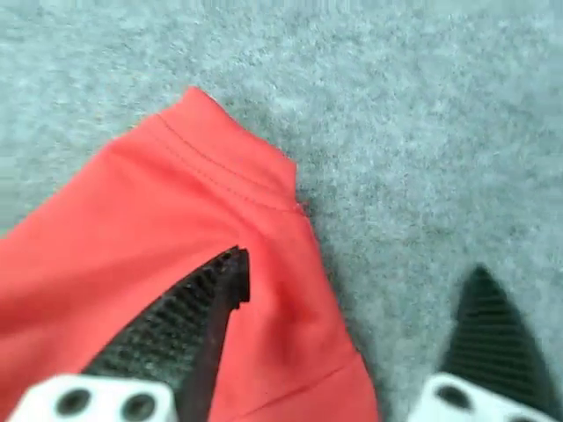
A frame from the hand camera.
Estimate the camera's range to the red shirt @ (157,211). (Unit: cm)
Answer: Depth: 16.3 centimetres.
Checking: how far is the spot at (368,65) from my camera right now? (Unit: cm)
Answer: It's roughly 18.7 centimetres from the lens.
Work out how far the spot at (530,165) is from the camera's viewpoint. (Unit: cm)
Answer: Around 17.5 centimetres.
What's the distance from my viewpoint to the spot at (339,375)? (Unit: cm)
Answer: It's about 14.6 centimetres away.
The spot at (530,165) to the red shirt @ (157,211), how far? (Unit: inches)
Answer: It comes to 6.3 inches.
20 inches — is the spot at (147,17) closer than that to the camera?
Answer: yes
